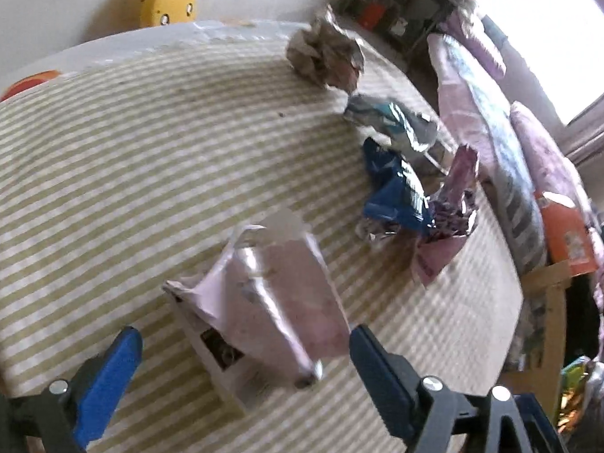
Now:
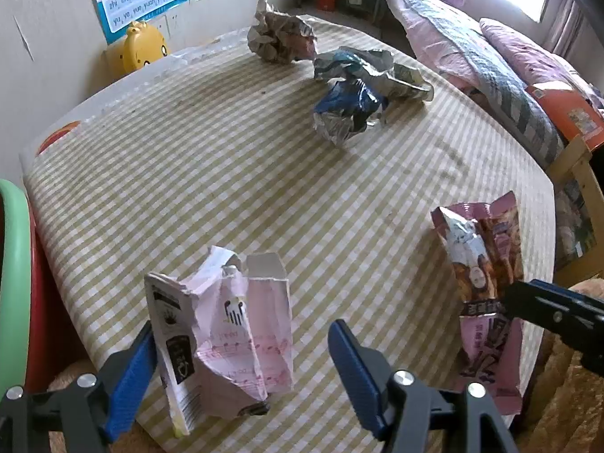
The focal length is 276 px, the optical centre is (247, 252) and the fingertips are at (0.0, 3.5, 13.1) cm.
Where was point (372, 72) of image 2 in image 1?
[414, 143]
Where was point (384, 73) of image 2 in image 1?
[424, 148]
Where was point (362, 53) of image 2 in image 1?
[409, 115]
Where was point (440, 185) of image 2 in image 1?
[425, 291]
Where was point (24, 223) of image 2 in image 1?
out of view
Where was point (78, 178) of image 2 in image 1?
[30, 156]
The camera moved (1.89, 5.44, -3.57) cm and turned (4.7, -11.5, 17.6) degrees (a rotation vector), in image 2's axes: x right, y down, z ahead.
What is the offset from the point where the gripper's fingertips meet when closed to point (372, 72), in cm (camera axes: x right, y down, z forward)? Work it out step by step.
Match in image 1: (414, 143)
Lens distortion: too large to triangulate
Depth by eye ~ 19.0 cm
Right of the camera ~ 11.3 cm
Down from the camera ~ -16.3 cm
Offset = (right, down, depth) - fingertips = (11.3, -16.3, 19.0) - (0.0, 3.5, 13.1) = (11.3, -19.8, 5.9) cm
Between the fingers? no
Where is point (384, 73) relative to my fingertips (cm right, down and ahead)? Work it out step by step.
Match in image 1: (424, 148)
Lens distortion: too large to triangulate
Depth by eye ~ 19.1 cm
Right of the camera ~ 12.7 cm
Down from the camera ~ -16.6 cm
Offset = (right, down, depth) - fingertips = (12.7, -16.6, 19.1) - (0.0, 3.5, 13.1) = (12.7, -20.1, 6.0) cm
Between the fingers? no
